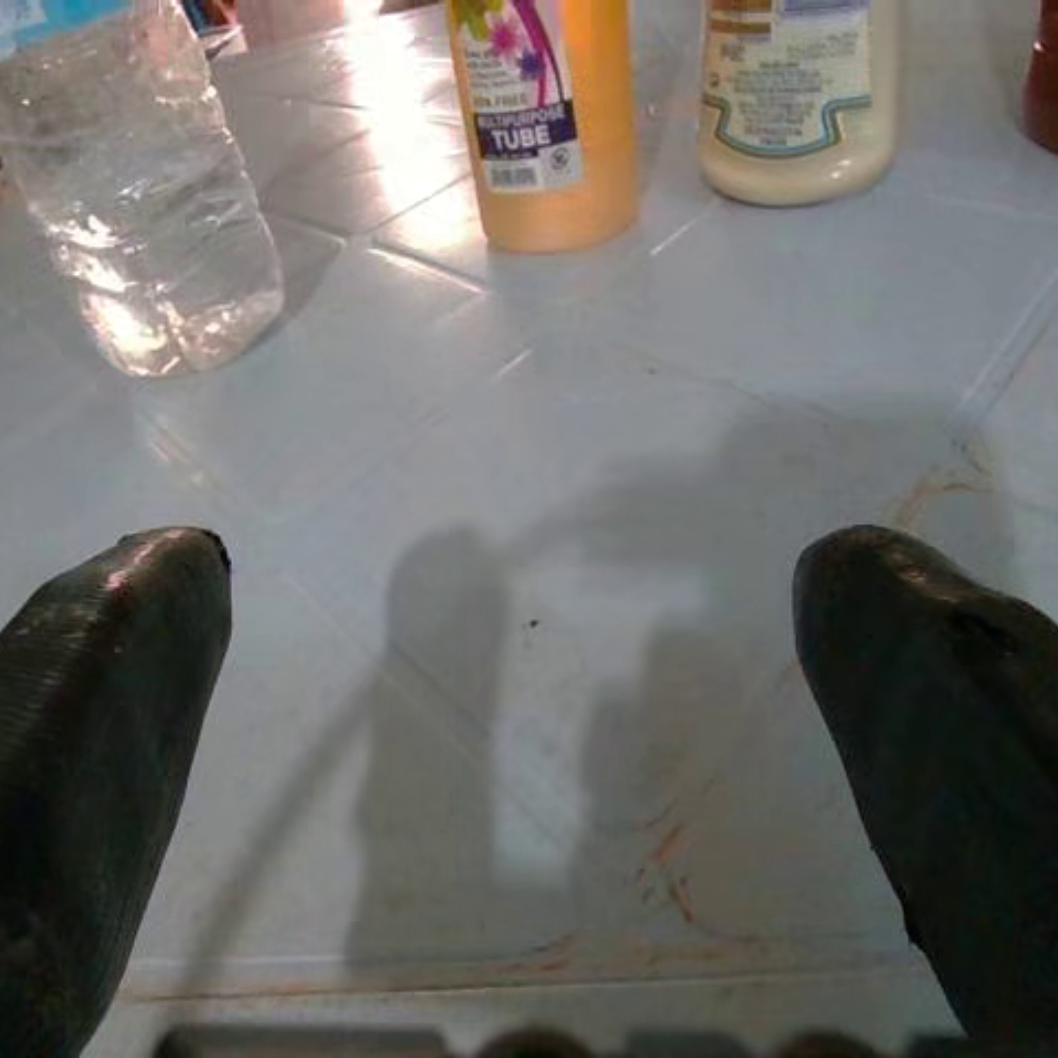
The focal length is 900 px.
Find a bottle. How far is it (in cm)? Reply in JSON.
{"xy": [93, 100], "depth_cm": 22.3}
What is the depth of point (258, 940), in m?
0.137
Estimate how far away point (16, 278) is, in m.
0.400
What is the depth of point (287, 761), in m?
0.160
